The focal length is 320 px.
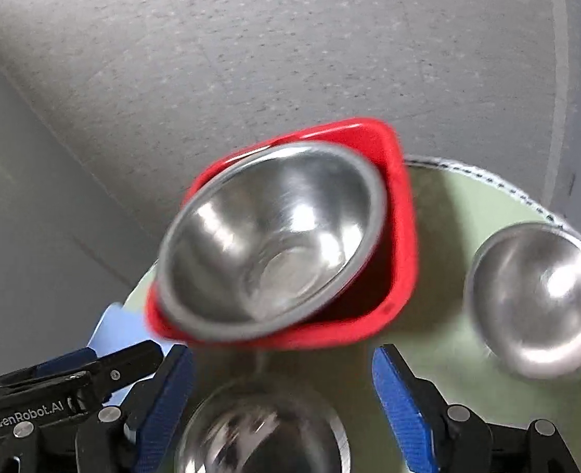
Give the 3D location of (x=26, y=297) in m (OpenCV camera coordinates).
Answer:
(-0.911, 0.184, 0.822)

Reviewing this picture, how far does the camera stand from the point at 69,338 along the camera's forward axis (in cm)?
95.1

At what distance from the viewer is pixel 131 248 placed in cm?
135.6

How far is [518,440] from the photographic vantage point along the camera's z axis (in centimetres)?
5.6

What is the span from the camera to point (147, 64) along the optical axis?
852 millimetres

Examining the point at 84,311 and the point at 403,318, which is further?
the point at 84,311

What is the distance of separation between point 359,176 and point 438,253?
0.321 feet

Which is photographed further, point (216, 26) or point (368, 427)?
point (216, 26)

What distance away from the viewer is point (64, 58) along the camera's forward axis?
78.2 centimetres

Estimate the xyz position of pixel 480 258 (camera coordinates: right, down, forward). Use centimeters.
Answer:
(15.0, 1.4, 22.2)

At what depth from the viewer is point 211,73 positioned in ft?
2.93

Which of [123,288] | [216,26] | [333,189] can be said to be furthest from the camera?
[123,288]

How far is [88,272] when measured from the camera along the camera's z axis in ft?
3.63

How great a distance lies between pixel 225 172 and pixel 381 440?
286 millimetres

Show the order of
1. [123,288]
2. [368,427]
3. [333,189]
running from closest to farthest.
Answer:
[368,427] < [333,189] < [123,288]

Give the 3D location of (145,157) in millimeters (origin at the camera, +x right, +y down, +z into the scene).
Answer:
(-562, -319, 1151)

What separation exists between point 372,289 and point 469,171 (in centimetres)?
17.9

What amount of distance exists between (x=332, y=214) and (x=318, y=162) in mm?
51

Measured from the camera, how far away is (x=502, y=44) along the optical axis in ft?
2.23

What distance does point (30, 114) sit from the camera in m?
0.90

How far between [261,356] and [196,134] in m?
0.98

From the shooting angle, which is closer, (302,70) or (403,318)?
(403,318)

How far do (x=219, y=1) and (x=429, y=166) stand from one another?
30.47 inches
